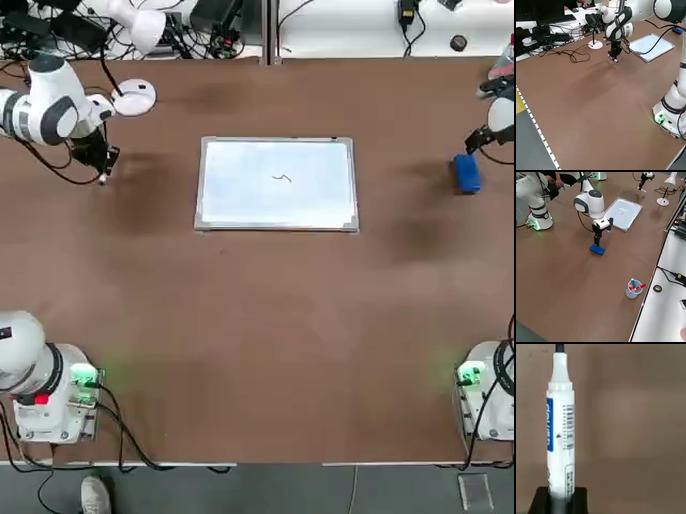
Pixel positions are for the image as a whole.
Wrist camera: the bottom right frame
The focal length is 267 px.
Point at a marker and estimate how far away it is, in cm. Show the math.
Pixel: (560, 419)
Edge pixels: (547, 458), (574, 458)
Apparent span = 574 − 547 = 27 px
True span ≈ 1.4 cm
Depth = focal length × true span / apparent span = 267 × 1.4 / 27 = 13.8 cm
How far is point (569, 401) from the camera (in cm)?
13.3
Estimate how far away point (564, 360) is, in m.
0.136
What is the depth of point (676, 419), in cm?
18.1
